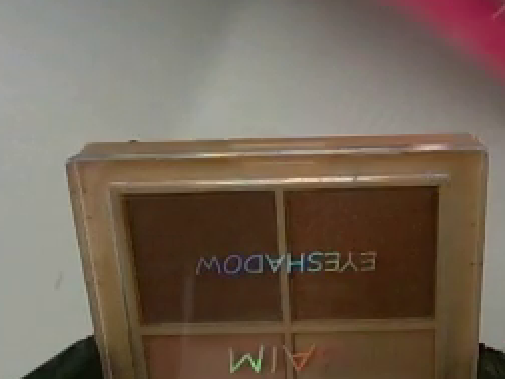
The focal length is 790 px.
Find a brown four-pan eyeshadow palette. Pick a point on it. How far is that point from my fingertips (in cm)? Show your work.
Where the fingertips would meet: pixel (296, 362), depth ≈ 14.9 cm
Brown four-pan eyeshadow palette: pixel (287, 283), depth ≈ 13.5 cm
Forward = object depth − fingertip depth = 13.5 − 14.9 = -1.4 cm
Right of the fingertips ≈ -0.1 cm
Down from the fingertips ≈ -1.5 cm
Total distance = √(forward² + right² + down²) = √((-1.4)² + (-0.1)² + (-1.5)²) = 2.1 cm
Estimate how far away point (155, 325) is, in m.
0.14
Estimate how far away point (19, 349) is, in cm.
33.3
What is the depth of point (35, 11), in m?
0.32
